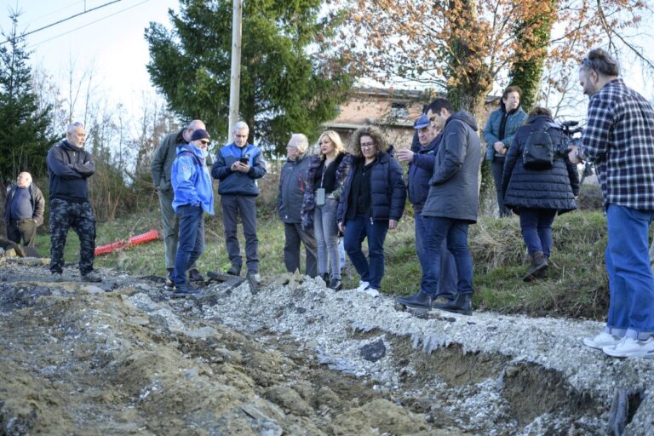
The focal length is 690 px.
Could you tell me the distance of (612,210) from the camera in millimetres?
4488

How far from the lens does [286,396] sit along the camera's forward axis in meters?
4.42

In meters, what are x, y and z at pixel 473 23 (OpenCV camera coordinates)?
(2.72, -3.61, 12.76)

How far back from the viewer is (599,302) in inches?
267

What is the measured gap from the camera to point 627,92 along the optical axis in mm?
4500

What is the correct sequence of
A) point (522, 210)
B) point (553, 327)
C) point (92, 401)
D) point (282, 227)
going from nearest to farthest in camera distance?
point (92, 401), point (553, 327), point (522, 210), point (282, 227)

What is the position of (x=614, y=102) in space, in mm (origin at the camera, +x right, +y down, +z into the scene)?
(1854, -744, 4438)

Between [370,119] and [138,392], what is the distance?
24.8 metres

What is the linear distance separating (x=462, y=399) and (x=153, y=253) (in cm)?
1059

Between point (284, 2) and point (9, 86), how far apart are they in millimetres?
11284

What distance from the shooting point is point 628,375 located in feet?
13.2

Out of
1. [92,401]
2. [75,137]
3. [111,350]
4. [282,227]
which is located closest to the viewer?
[92,401]

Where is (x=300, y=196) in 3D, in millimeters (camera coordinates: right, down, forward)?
(-337, -272, 8633)

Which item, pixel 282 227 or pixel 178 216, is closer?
pixel 178 216

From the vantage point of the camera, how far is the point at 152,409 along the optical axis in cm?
397

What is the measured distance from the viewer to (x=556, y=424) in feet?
13.1

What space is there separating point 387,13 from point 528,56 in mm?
3017

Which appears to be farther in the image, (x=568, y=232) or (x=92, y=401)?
(x=568, y=232)

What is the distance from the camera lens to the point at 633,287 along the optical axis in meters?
4.33

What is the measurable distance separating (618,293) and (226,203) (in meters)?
5.41

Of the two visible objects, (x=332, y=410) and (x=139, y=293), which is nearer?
(x=332, y=410)

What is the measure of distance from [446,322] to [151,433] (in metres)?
2.89

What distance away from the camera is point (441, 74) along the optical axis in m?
13.7
